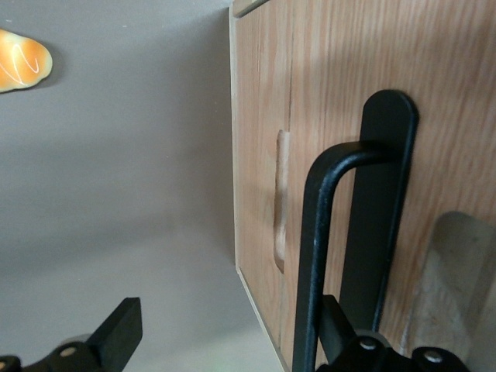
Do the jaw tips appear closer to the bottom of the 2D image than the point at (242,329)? no
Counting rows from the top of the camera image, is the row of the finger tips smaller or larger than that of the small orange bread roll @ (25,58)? larger
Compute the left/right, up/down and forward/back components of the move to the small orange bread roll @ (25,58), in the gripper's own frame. left 18.4 cm / up 14.9 cm / forward 12.6 cm
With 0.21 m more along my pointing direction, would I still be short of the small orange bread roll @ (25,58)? no
